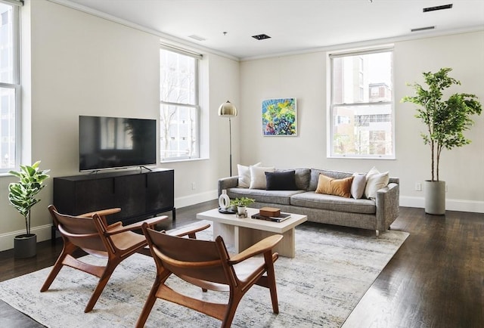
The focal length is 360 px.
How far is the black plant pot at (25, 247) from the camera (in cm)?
370.1
